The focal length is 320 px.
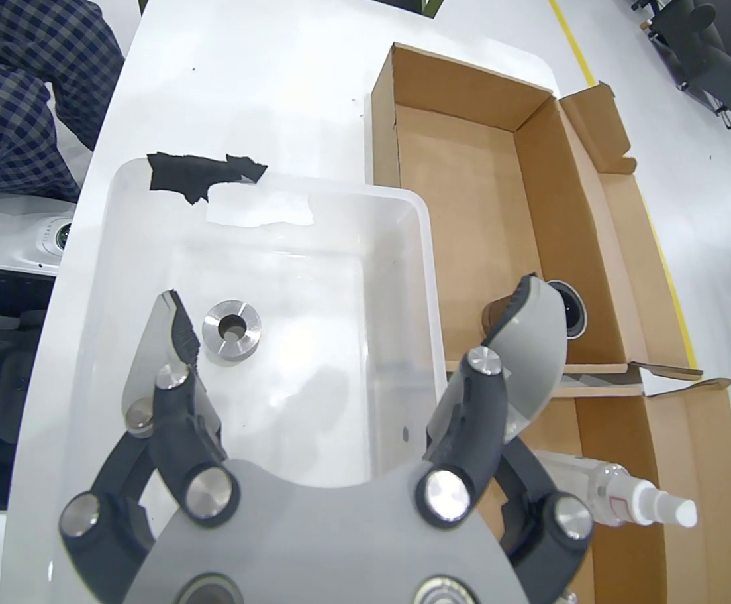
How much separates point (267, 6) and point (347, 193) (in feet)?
1.120

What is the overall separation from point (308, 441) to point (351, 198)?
0.187 m

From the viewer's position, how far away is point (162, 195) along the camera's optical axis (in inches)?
7.43

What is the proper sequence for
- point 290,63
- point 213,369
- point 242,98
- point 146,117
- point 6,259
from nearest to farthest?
point 213,369
point 146,117
point 242,98
point 290,63
point 6,259

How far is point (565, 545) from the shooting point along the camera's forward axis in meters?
0.069

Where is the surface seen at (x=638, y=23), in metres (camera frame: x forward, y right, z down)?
(2.391, 2.370, -2.363)

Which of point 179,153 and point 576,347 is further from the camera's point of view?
point 576,347

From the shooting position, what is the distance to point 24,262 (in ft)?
1.254

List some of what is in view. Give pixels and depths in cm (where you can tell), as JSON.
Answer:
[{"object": "silver metal ring", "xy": [232, 329]}, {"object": "black cylinder", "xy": [571, 315]}, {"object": "white spray bottle", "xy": [617, 497], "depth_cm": 20.0}]

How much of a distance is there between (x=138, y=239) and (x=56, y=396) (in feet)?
0.407

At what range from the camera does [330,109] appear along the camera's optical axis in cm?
33.4

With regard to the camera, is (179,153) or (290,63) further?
(290,63)

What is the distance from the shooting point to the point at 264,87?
31.5 cm

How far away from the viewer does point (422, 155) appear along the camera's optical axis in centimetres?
35.3

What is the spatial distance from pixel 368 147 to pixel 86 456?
0.342m

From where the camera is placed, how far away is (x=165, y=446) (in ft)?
0.232

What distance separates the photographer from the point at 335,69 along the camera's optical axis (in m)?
0.349

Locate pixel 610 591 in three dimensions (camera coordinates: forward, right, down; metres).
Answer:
(0.285, 0.223, 0.263)
